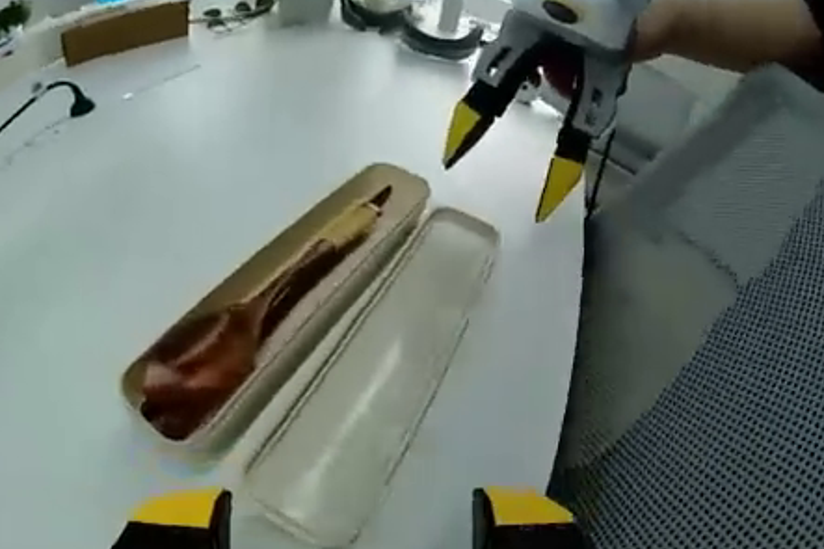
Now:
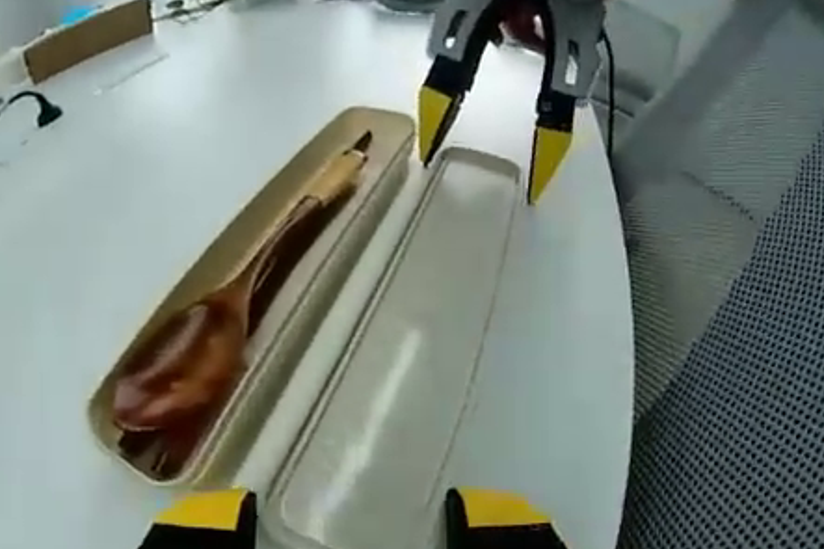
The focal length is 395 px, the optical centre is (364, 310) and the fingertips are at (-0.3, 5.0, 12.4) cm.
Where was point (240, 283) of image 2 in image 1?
[259, 301]
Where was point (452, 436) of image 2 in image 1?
[411, 438]
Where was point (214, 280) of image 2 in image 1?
[239, 295]
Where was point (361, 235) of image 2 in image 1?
[366, 276]
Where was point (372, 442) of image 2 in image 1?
[344, 434]
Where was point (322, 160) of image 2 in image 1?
[341, 209]
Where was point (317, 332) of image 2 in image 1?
[314, 348]
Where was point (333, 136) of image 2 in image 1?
[355, 189]
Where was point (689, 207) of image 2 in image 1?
[674, 259]
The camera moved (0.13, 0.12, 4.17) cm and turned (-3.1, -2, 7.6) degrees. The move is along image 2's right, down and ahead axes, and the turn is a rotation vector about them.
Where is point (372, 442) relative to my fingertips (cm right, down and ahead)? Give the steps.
Match in image 1: (344, 434)
Lens distortion: small
With the camera's turn undone = (344, 434) rotated by (3.1, 2, -7.6) degrees = (373, 412)
Disparity in y = 412 - 442 = -30 px
Pixels from centre = 412 - 310 = 102 px
Depth = (focal length * move down - pixels from centre * move ahead) / disparity = (395 * 0.12 - 102 * 4.17) / (-30) = (47.4 - 425.34) / (-30) = -377.94 / (-30) = 12.6 cm
Right of the camera ≈ 0.3 cm
Down from the camera ≈ 4.4 cm
From the fingertips = (right, down, depth) - fingertips = (0.3, 4.4, 12.6) - (-0.3, 5.0, 12.4) = (0.6, -0.6, 0.2) cm
If I closed now, would that point be between the fingertips? yes
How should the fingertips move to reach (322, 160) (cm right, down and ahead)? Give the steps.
Match in image 1: (341, 209)
Lens distortion: too large to triangulate
Estimated depth ≈ 21.5 cm
Right of the camera ≈ -2.4 cm
Down from the camera ≈ -8.6 cm
From the fingertips = (right, down, depth) - fingertips = (-2.4, -8.6, 21.5) - (-0.3, 5.0, 12.4) = (-2.1, -13.6, 9.1) cm
If I closed now, would that point be between the fingertips? no
